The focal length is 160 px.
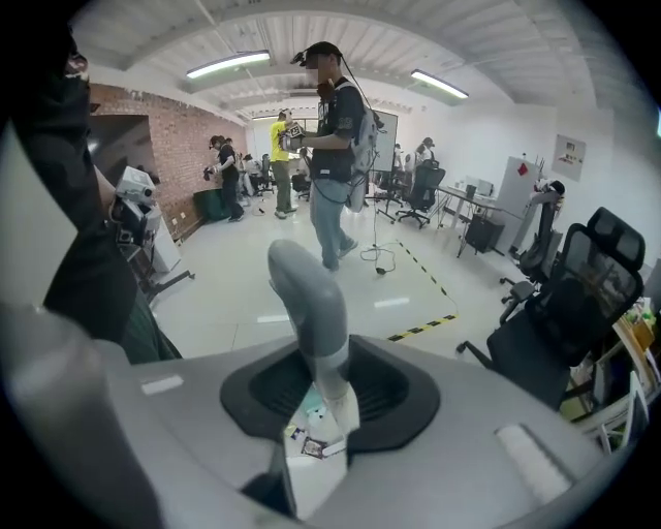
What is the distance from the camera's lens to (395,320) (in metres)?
1.08

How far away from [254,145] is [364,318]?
731.9cm

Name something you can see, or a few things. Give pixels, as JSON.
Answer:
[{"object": "grey broom handle", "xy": [307, 289]}, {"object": "wrapper", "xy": [310, 446]}]

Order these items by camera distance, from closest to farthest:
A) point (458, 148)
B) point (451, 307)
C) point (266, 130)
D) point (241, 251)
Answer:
point (451, 307) < point (241, 251) < point (458, 148) < point (266, 130)

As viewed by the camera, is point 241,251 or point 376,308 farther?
point 241,251

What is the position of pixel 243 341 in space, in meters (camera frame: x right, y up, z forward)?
(-0.622, -0.565, 0.938)

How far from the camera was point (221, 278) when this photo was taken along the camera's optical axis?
1458mm

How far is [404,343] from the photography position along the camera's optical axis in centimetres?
92.1

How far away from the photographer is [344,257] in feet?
5.75

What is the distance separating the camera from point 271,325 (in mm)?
1054

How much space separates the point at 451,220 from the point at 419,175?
1546mm

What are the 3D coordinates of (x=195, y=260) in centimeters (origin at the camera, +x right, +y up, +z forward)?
(-183.4, 0.0, 171.2)

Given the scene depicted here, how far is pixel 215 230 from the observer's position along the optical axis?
8.066ft

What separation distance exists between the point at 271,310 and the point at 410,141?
613.1 centimetres

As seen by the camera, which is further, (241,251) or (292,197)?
(292,197)

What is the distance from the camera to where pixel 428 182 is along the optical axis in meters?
2.10

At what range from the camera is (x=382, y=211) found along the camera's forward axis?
9.490 ft

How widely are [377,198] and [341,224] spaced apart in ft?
5.33
